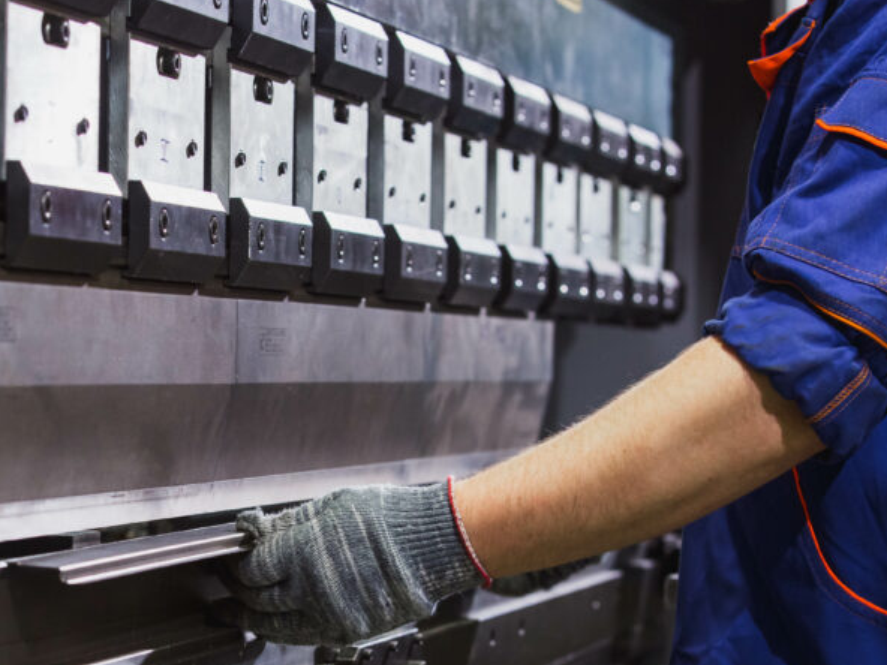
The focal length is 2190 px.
Give me the range from the camera to the gray knit glove at [348, 565]. Tell me briefly. -> Estimated at 1.5 m.
Planning a pinch grasp: is the gray knit glove at [348, 565] narrower than the 0.2 m finger gap? Return a boolean. -> true
